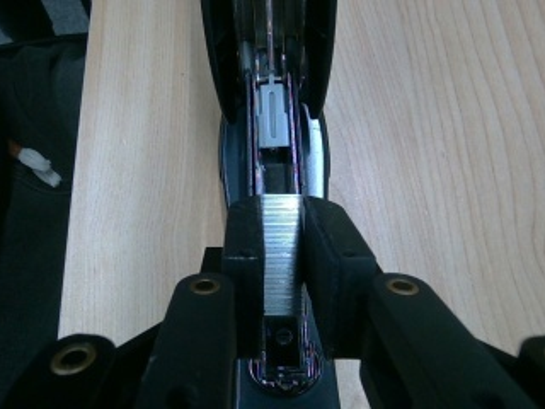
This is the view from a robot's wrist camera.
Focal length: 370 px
- Camera-to-surface at [275, 46] range? Report lengths in inches. Round it.
= 6
- Is the surface at [453, 367] out past 0.9 inches from the camera? Write 1 for yes and 0 for no.
= 1
- What's the depth of the surface at [109, 43] in this frame? Report lengths in inches. Round it.
= 8
- Judge whether the surface at [106, 213] lies more than 16 inches away from the camera. Write 1 for yes and 0 for no.
= 0
- Verify: the surface at [121, 36] has smaller depth from the camera than the surface at [372, 181]. Write 1 for yes and 0 for no.
= 0
- Could you estimate how far the surface at [189, 200] is from the camera? Report lengths in inches. Round it.
= 7
